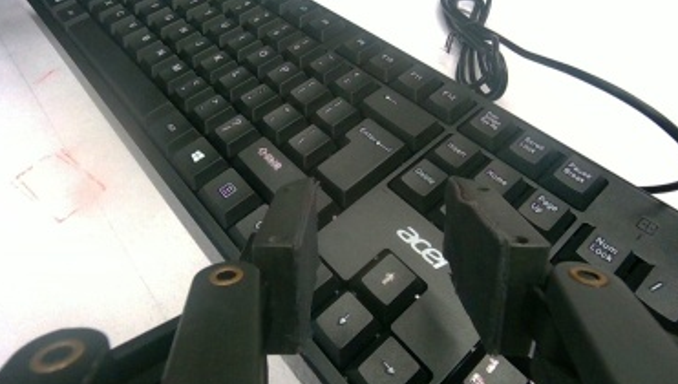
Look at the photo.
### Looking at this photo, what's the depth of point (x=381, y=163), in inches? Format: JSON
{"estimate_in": 6.0}

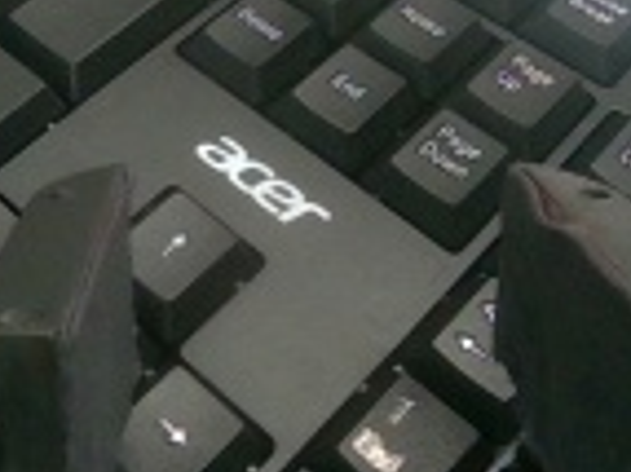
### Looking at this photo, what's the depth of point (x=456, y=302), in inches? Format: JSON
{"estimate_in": 5.3}

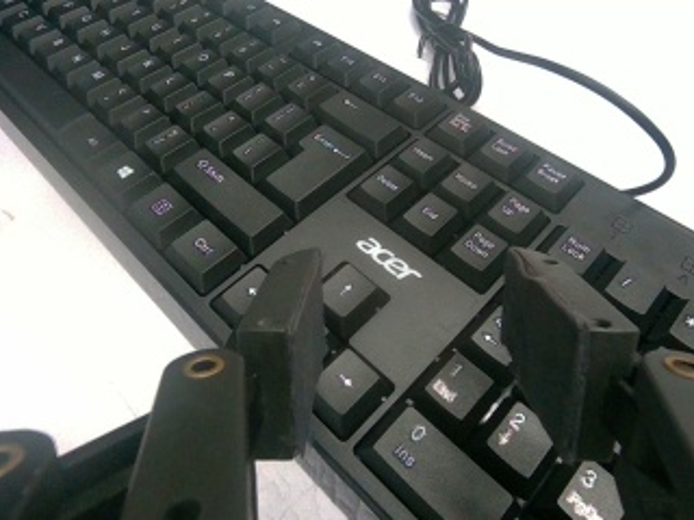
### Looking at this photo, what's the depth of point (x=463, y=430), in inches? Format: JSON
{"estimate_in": 4.5}

